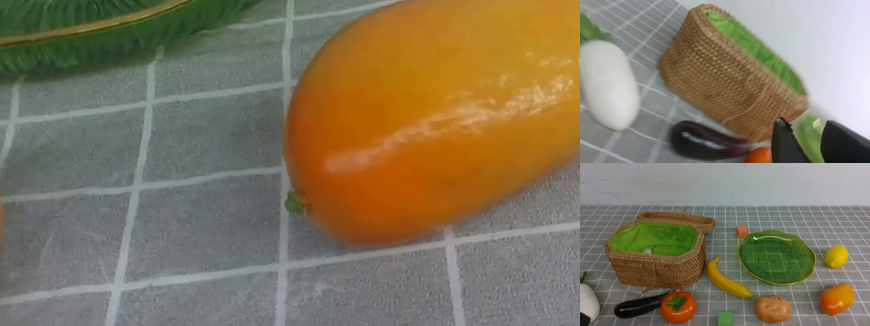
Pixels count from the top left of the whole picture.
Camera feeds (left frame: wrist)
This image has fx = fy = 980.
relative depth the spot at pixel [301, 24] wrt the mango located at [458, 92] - 4 inches.
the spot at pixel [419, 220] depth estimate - 10 inches.
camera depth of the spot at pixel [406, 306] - 10 inches.
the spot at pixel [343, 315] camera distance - 11 inches.
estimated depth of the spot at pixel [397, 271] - 11 inches.
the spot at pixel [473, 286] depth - 10 inches.
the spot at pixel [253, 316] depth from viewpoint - 11 inches.
